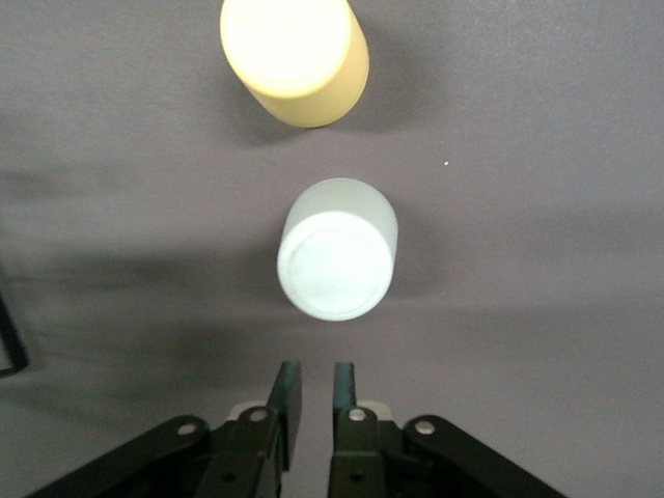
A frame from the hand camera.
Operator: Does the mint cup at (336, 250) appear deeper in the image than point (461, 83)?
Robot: no
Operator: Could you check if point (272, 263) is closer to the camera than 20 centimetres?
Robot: no
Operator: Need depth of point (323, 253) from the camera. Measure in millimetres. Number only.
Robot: 191
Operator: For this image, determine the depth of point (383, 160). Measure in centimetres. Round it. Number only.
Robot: 26
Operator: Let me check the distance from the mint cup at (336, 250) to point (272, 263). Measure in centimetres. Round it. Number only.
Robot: 10
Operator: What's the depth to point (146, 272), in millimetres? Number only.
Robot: 288
